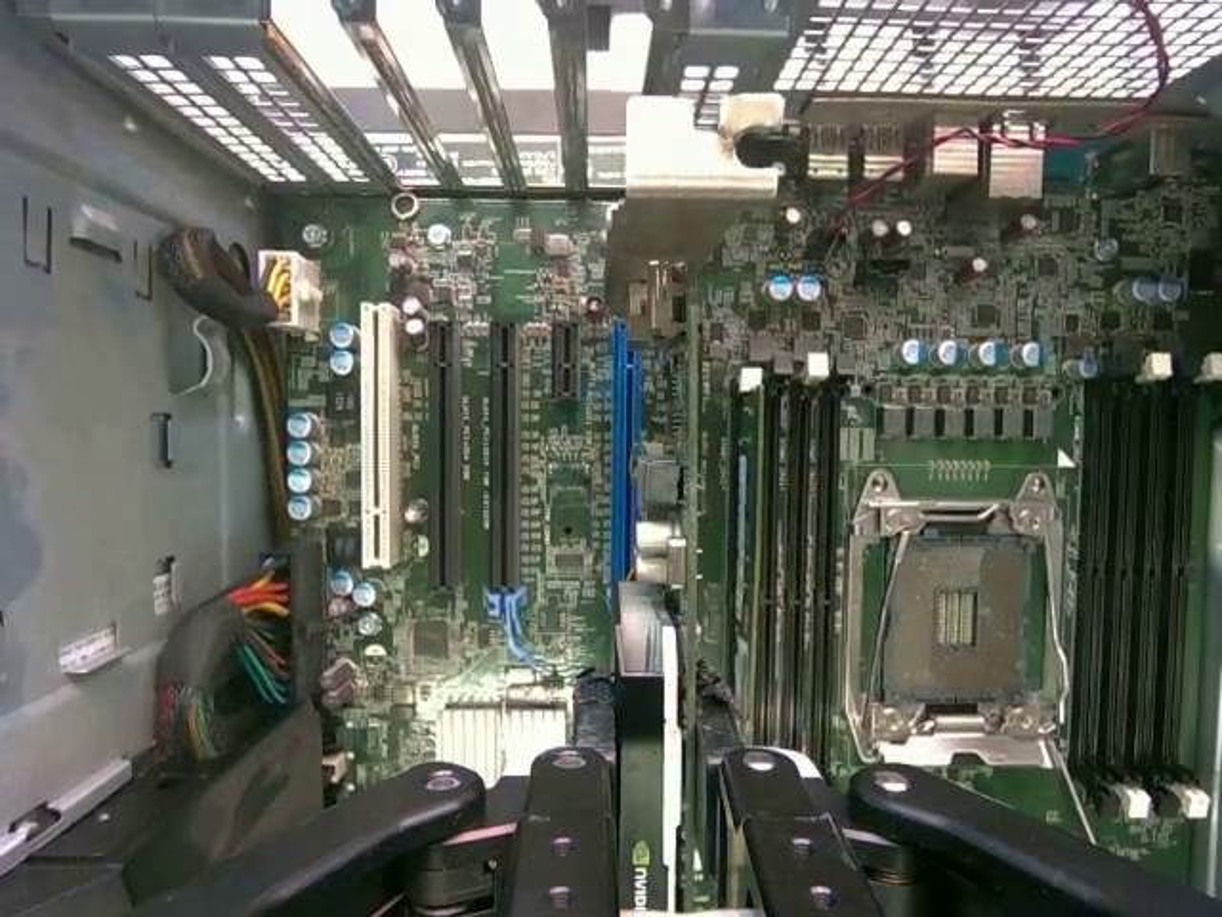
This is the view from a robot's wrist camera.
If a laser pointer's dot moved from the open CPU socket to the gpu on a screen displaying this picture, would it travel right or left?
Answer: left
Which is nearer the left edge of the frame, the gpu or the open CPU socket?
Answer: the gpu
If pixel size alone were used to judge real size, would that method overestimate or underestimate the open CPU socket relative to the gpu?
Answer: underestimate
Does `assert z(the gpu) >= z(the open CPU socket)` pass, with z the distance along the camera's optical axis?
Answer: no
